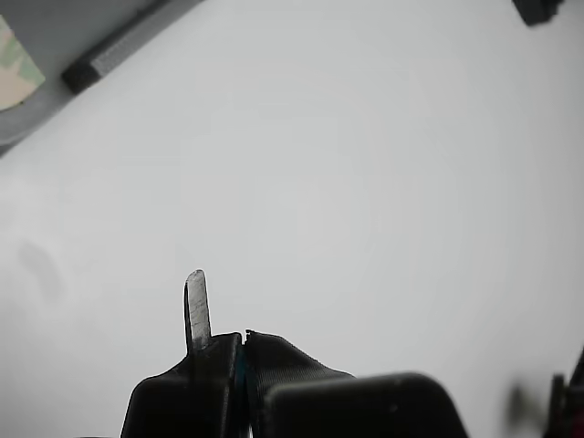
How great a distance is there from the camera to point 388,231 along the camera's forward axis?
1.007 ft

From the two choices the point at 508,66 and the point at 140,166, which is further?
the point at 508,66

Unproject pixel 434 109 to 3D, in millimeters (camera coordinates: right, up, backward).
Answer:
(74, 69, -339)

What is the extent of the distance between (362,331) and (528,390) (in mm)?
195

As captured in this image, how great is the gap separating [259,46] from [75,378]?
154 millimetres

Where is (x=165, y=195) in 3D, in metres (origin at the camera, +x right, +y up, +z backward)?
(-0.049, 0.013, -0.220)

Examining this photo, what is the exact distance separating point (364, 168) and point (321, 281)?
60mm

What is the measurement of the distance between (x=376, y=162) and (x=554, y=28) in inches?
12.33

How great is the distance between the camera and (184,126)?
0.229 metres

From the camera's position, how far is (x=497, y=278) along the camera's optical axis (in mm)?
377

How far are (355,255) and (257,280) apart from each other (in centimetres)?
5.8

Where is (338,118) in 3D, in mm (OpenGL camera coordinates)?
(17, 53, -287)

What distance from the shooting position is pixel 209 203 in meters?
0.235

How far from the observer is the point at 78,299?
7.55 inches

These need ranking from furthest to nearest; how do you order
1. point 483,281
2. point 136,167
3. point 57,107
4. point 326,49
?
1. point 483,281
2. point 326,49
3. point 136,167
4. point 57,107

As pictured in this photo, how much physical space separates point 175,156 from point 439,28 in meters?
0.210

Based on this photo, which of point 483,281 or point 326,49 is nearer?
point 326,49

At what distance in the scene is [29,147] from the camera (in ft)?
0.600

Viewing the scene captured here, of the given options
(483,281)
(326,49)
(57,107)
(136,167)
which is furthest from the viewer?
(483,281)

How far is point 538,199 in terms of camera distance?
424 mm

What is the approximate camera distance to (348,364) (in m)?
0.285

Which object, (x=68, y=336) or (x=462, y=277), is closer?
(x=68, y=336)

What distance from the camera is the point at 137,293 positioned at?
20.9cm
